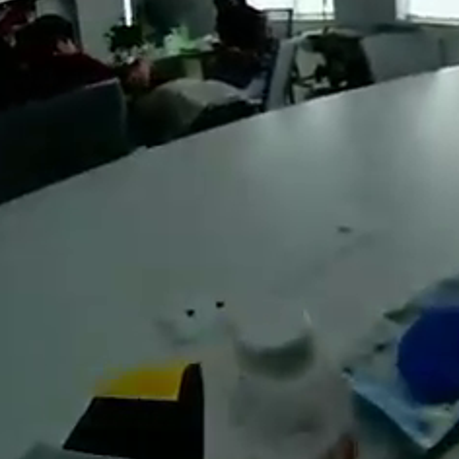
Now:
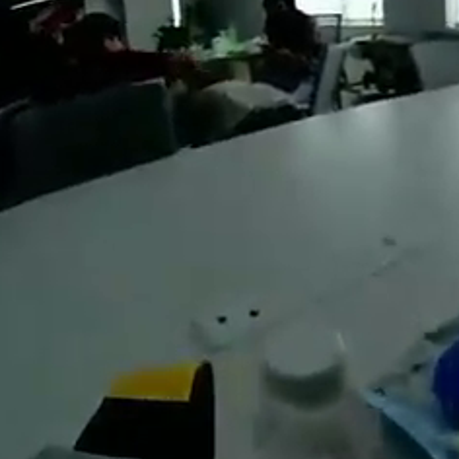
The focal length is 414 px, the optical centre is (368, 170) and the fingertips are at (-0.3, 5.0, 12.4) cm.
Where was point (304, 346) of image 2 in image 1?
[273, 320]
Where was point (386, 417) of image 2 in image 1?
[357, 395]
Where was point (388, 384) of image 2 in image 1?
[354, 364]
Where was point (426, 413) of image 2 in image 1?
[393, 388]
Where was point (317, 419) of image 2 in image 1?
[294, 392]
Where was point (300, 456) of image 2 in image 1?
[279, 430]
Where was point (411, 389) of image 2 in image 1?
[376, 367]
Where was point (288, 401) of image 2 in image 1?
[266, 374]
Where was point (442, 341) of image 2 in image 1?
[403, 321]
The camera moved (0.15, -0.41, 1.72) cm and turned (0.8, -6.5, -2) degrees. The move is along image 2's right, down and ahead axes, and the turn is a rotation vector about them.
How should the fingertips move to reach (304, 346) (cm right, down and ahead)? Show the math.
In image 1: (273, 320)
Lens distortion: too large to triangulate
Estimated depth ≈ 14.6 cm
Right of the camera ≈ -2.5 cm
Down from the camera ≈ 6.7 cm
Offset = (right, down, depth) - fingertips = (-2.5, 6.7, 14.6) - (-0.3, 5.0, 12.4) = (-2.2, 1.7, 2.2) cm
Between the fingers? no
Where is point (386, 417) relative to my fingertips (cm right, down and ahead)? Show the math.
In image 1: (357, 395)
Lens distortion: too large to triangulate
Estimated depth ≈ 26.4 cm
Right of the camera ≈ 1.3 cm
Down from the camera ≈ 18.1 cm
Offset = (right, down, depth) - fingertips = (1.3, 18.1, 26.4) - (-0.3, 5.0, 12.4) = (1.6, 13.1, 14.0) cm
Between the fingers? no
